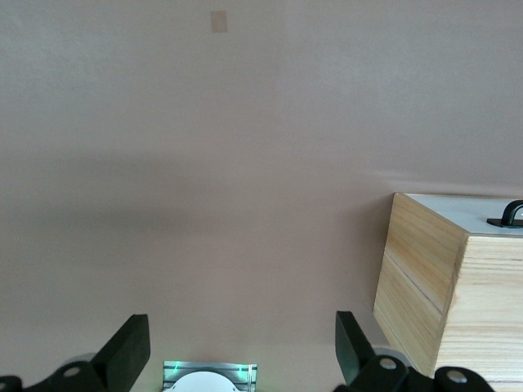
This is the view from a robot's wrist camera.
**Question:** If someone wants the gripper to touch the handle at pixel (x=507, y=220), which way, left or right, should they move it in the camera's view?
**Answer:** right

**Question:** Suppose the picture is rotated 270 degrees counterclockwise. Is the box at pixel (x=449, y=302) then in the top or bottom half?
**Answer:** bottom

